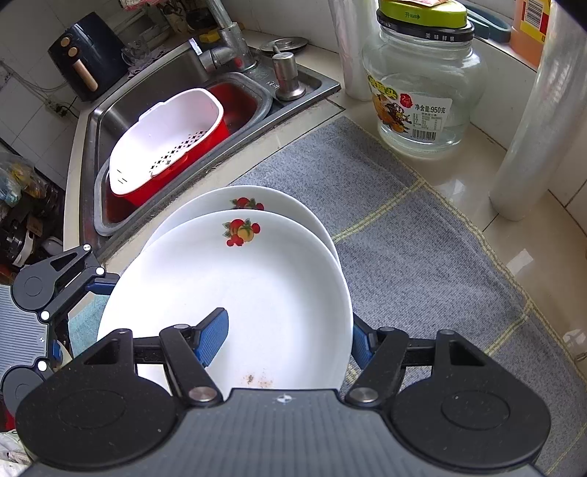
**Estimate the camera's range to the spot at <420, 197>. In millimetres, please. Leave out the unit.**
216

**Which has the lower depth value, the spot at <395, 220> or the spot at <369, 368>?**
spot at <369, 368>

**does the spot at <135, 71> sit closer to the lens than the spot at <491, 206> does
Return a boolean.**
false

